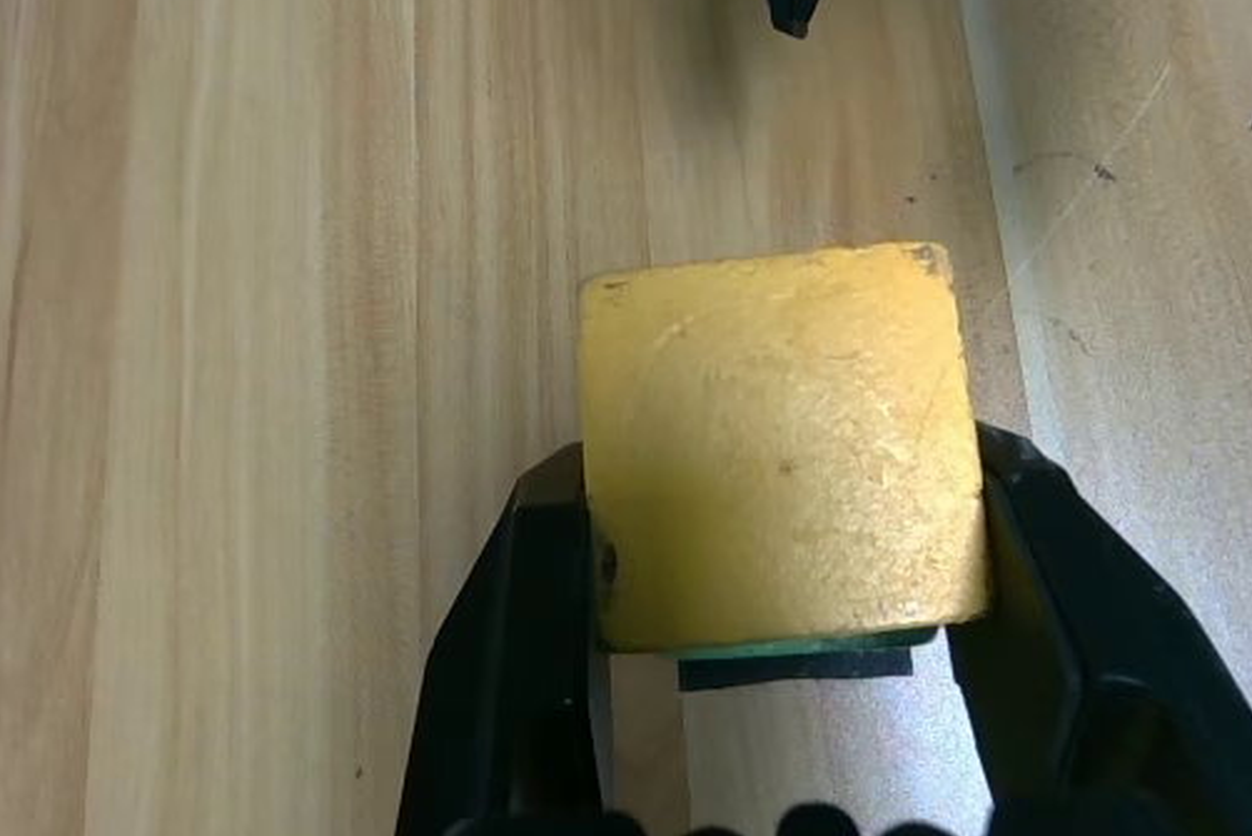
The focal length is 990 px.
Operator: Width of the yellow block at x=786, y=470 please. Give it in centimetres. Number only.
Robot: 4.1
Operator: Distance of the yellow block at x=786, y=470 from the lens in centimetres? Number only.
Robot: 10.3
